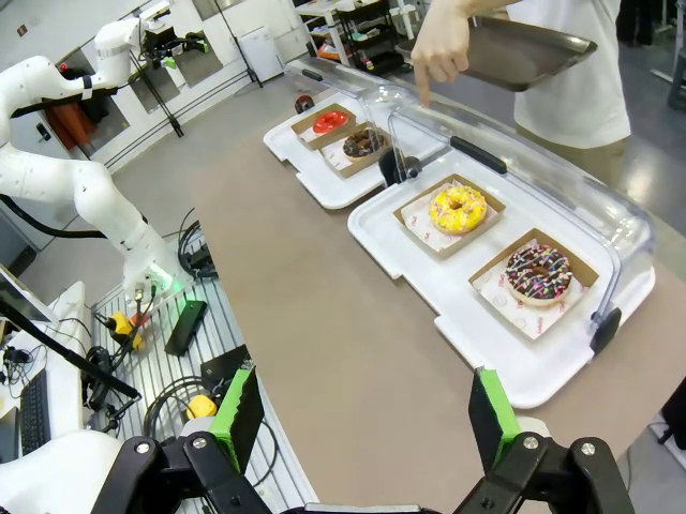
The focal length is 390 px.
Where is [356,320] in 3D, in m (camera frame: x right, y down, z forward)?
(0.019, 0.082, 0.583)

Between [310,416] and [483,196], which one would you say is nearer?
[310,416]

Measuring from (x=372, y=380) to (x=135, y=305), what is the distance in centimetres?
77.8

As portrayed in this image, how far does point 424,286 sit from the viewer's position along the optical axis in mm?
574

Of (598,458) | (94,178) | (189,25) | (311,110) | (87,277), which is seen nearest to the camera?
(598,458)

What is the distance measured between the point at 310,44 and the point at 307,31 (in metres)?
0.18

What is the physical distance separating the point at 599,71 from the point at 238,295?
820mm

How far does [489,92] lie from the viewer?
8.237 feet

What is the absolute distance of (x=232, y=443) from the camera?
4.00 inches

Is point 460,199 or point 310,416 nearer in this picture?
point 310,416

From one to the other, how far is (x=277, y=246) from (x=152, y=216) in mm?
2546

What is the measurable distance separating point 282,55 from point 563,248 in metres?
4.47

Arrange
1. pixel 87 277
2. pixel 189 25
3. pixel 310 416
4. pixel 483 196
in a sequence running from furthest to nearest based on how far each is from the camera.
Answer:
pixel 189 25 > pixel 87 277 > pixel 483 196 > pixel 310 416

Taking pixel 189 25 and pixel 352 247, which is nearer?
pixel 352 247

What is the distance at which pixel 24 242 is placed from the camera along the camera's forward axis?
3.38 m

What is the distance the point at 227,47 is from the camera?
3.76 m

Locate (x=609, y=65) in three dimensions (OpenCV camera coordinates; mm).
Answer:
(512, -387, 551)

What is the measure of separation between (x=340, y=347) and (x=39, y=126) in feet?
13.37

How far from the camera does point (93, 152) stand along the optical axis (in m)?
3.62

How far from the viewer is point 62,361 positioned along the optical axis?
87.5 cm

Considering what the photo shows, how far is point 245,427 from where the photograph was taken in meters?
0.12

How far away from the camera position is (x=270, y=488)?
591mm

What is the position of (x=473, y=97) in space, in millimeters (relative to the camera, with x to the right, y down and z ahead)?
(936, -1220, 2532)
